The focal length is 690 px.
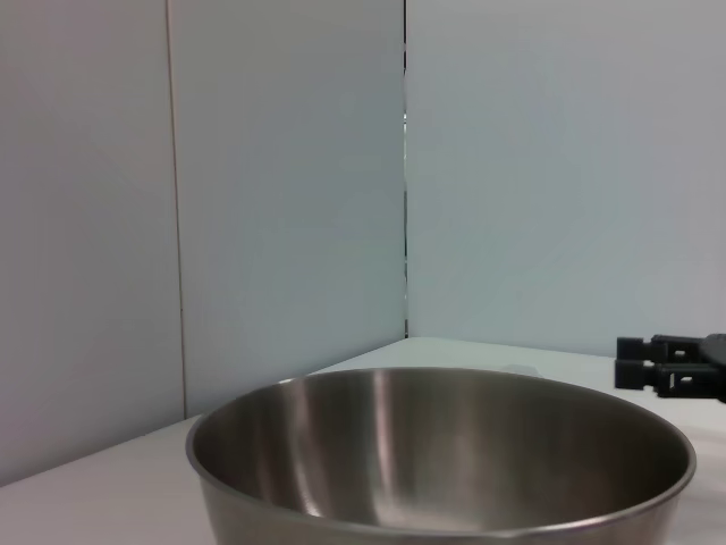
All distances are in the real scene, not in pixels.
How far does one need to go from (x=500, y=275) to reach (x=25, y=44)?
1.914ft

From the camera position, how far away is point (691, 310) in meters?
0.763

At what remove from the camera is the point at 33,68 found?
486mm

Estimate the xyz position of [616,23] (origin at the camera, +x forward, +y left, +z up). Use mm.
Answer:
(756, -283, 273)

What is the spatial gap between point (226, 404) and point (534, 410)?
16.4 cm

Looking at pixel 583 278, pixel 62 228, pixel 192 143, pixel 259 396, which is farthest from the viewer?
pixel 583 278

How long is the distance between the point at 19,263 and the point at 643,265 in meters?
0.629

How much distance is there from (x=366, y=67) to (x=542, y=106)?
21.0cm

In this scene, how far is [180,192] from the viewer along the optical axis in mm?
602

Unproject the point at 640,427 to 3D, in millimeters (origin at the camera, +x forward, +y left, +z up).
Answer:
(319, -130, -70)

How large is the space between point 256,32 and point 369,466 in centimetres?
44.6

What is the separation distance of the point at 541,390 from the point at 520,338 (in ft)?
1.649

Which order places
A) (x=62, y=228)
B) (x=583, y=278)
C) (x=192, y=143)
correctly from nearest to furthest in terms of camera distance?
(x=62, y=228)
(x=192, y=143)
(x=583, y=278)

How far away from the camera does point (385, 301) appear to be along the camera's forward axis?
887mm

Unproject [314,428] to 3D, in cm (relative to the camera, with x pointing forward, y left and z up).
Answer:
(38.6, 2.3, -8.6)

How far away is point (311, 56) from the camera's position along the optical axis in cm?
73.2

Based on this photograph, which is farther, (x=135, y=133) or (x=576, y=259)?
(x=576, y=259)

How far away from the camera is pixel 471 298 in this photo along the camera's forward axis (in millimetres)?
890

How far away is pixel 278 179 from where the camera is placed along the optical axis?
2.312 ft

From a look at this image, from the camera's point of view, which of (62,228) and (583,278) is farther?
(583,278)

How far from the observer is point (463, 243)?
88.3cm

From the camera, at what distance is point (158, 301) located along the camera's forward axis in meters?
0.590

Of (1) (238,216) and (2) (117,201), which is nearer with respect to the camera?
(2) (117,201)
